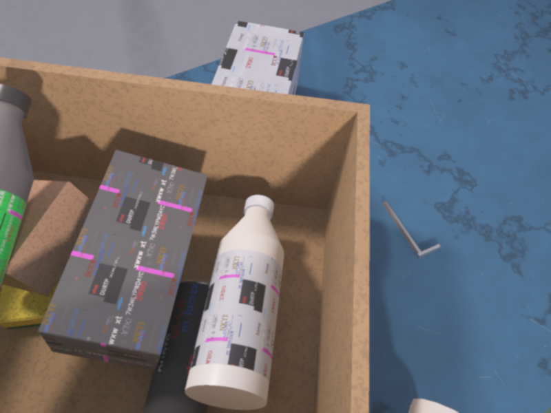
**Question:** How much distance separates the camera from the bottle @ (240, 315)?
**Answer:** Roughly 0.333m.

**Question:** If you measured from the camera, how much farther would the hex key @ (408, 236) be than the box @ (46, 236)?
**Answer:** Roughly 0.140m.

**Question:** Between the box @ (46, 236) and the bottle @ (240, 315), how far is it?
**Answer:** Roughly 0.175m.

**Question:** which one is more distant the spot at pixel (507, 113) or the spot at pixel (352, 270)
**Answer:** The spot at pixel (507, 113).

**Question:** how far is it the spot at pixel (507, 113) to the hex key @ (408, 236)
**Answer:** Roughly 0.278m.

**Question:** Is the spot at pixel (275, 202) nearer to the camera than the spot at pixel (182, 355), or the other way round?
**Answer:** The spot at pixel (182, 355).

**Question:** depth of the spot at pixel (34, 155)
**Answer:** Roughly 0.483m.

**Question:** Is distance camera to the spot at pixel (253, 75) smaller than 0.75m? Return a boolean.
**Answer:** True

